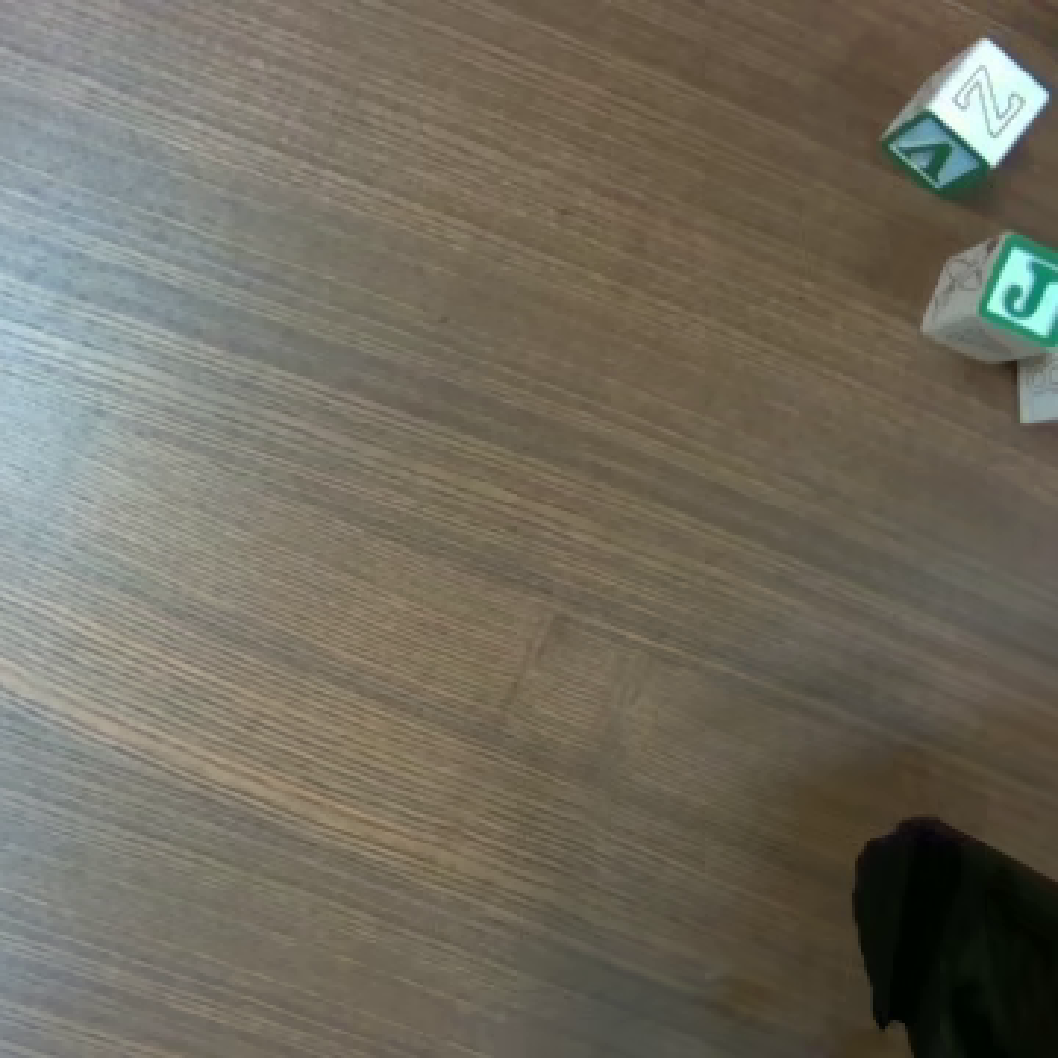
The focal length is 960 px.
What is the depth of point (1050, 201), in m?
0.339
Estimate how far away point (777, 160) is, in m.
0.331
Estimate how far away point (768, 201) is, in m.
0.331
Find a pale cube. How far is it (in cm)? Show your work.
Location: (983, 101)
Edge pixels: (927, 86), (1004, 155)
Apparent size = √((1004 - 927)² + (155 - 86)²) = 103 px
Physical size ≈ 3.3 cm
Depth = focal length × physical size / apparent size = 960 × 3.3 / 103 = 30.8 cm
